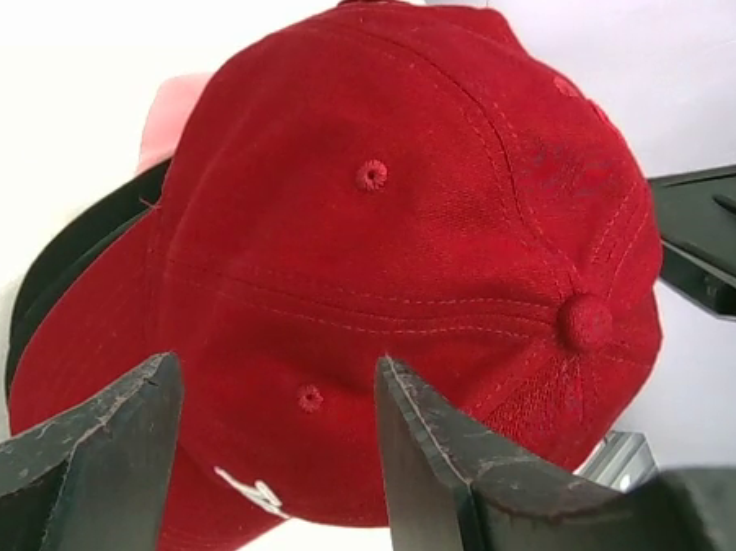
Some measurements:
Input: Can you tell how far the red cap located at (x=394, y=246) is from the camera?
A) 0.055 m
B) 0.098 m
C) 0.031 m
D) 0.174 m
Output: D) 0.174 m
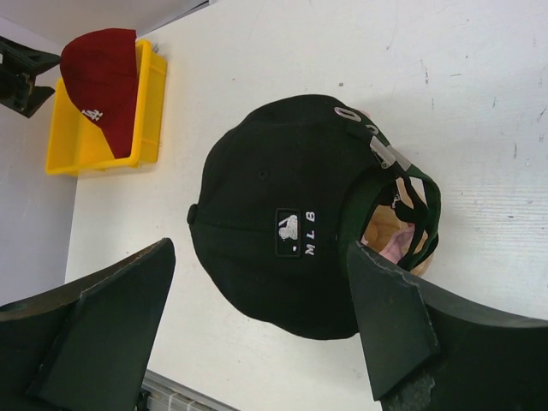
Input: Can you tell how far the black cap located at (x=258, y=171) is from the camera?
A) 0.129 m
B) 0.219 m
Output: B) 0.219 m
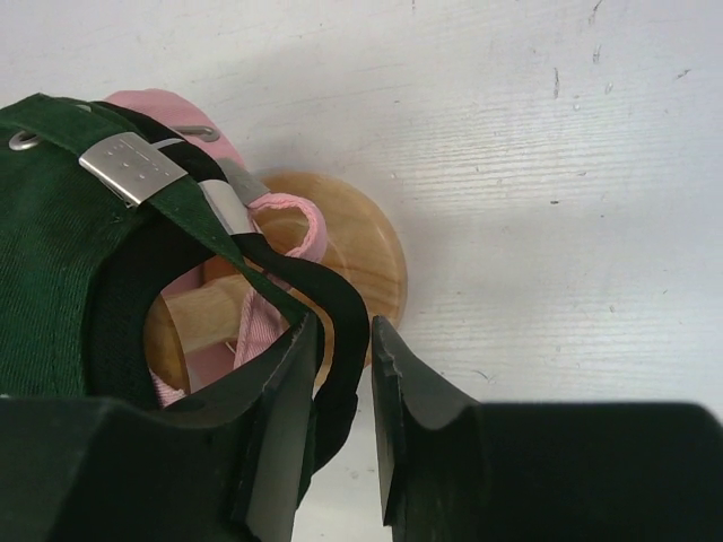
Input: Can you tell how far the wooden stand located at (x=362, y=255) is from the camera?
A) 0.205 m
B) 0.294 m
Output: B) 0.294 m
